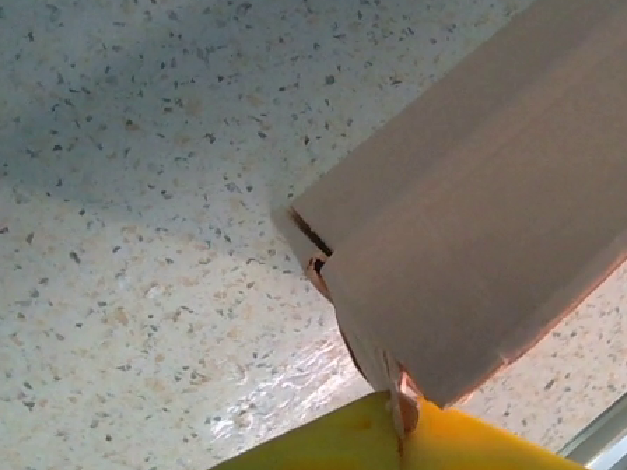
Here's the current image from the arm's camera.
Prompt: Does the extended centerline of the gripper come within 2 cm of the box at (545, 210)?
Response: Nope

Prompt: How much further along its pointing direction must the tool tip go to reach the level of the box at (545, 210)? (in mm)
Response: 8

